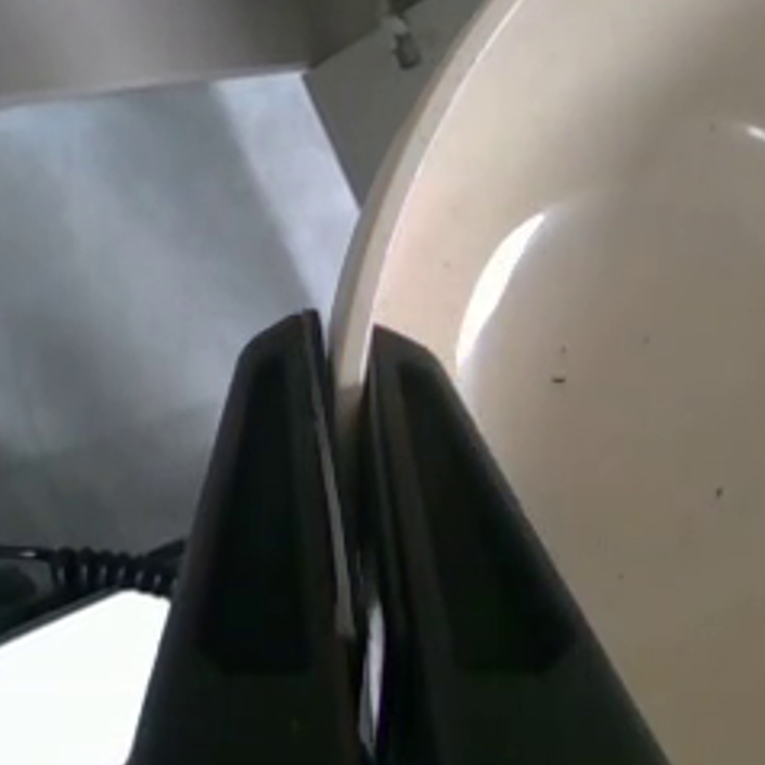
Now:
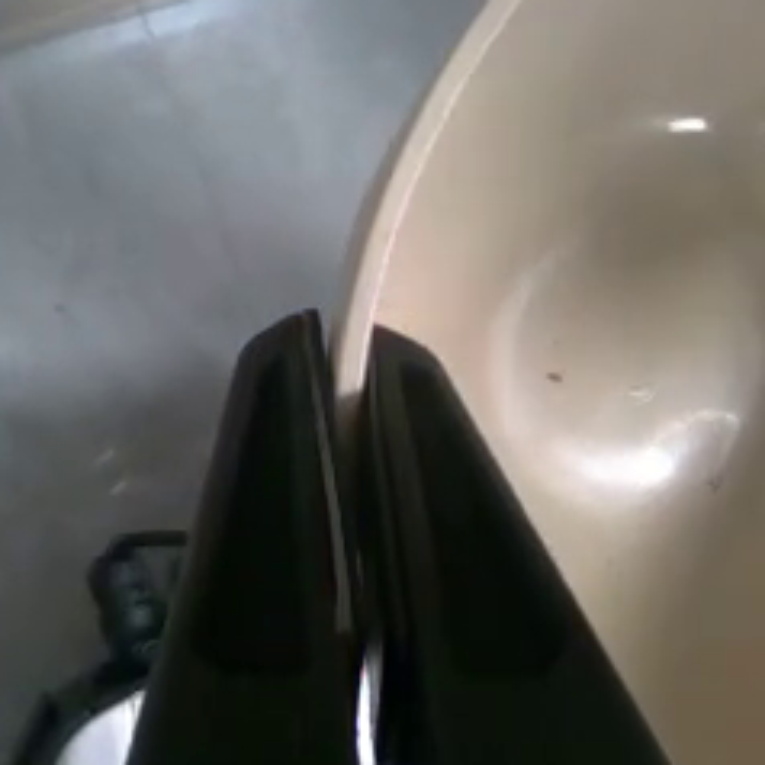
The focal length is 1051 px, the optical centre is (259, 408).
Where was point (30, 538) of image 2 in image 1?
out of view
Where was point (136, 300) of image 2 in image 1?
out of view
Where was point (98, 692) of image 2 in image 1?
out of view
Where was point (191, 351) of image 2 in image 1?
out of view
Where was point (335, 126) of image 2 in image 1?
[103, 232]
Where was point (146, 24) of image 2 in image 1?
out of view
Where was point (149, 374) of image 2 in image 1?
out of view
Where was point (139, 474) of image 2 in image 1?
out of view
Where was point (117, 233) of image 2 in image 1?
out of view
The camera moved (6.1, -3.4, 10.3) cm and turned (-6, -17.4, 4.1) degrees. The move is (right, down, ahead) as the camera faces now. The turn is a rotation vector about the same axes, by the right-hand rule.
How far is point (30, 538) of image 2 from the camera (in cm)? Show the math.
Match in image 1: out of view, so can't triangulate
Depth ≈ 62.3 cm
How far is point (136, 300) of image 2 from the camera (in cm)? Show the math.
Match in image 1: out of view, so can't triangulate
Depth ≈ 63.9 cm
